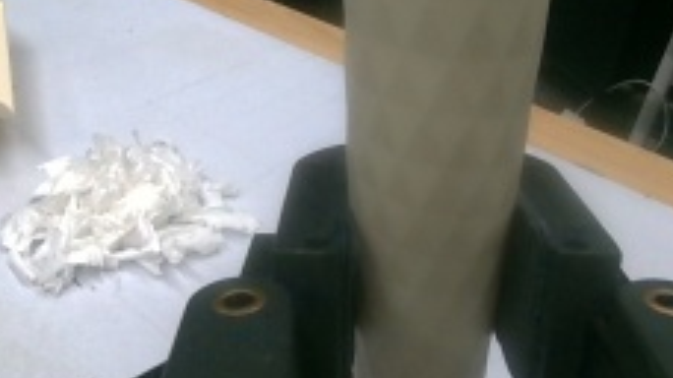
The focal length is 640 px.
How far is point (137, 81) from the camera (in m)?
0.486
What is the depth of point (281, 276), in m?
0.077
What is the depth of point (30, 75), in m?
0.475
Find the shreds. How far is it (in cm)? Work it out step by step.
Position in the image: (119, 214)
Edge pixels: (8, 255), (204, 174)
Apparent span = √((204 − 8)² + (255 − 174)²) = 212 px
Actual span ≈ 11.5 cm
Depth = focal length × actual span / apparent span = 640 × 11.5 / 212 = 34.7 cm
